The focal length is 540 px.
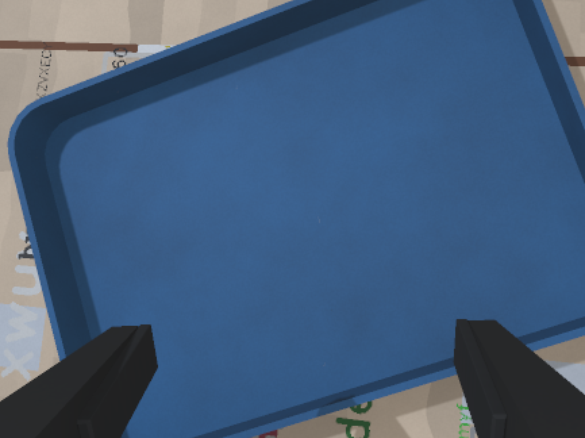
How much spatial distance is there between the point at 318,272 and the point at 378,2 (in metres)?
0.102

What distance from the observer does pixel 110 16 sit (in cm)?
22.2

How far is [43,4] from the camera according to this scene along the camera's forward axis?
22.9 centimetres

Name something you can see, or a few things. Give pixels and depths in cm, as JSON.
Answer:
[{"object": "tray", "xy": [327, 199], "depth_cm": 19.3}]

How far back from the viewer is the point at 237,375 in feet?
0.636

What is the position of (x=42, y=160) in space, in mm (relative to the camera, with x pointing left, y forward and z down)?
(96, 217, -23)

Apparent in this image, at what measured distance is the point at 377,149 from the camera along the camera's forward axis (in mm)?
191

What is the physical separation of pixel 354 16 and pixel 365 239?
0.272 ft

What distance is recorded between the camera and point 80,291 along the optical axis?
0.210 metres

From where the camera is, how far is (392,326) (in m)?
0.184

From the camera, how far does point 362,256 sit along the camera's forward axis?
0.619 ft

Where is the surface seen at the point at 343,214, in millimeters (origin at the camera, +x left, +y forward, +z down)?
(-19, 191, -2)

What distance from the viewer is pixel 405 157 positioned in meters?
0.189
